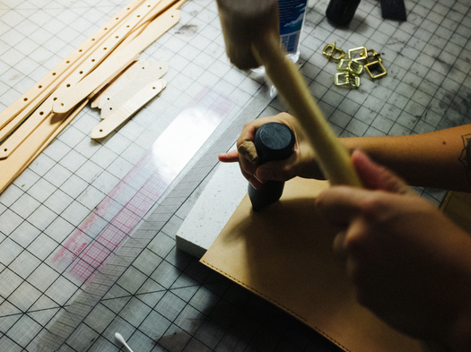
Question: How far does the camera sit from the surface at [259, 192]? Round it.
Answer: The surface at [259, 192] sits 47 centimeters from the camera.

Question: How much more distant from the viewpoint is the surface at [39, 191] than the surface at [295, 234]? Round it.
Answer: The camera's distance to the surface at [39, 191] is greater than its distance to the surface at [295, 234] by 9 centimeters.

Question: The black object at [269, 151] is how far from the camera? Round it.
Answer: The black object at [269, 151] sits 39 centimeters from the camera.

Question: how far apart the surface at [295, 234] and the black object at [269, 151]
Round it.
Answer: Straight-line distance, the surface at [295, 234] to the black object at [269, 151]: 14 centimeters.

